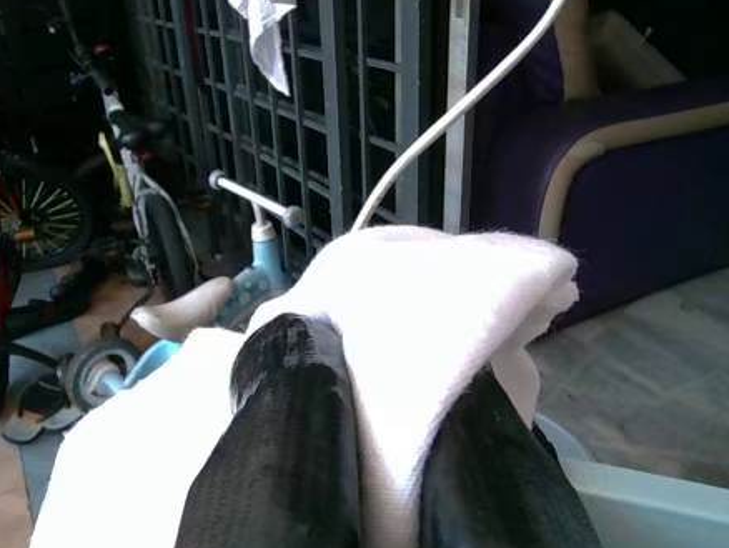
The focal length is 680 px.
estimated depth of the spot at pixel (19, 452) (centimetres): 126.3
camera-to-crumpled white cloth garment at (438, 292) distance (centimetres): 7.5
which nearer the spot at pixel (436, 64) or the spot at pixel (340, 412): spot at pixel (340, 412)
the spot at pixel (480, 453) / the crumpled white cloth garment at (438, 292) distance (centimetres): 2.0
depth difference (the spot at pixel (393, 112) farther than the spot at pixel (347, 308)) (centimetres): 107.1
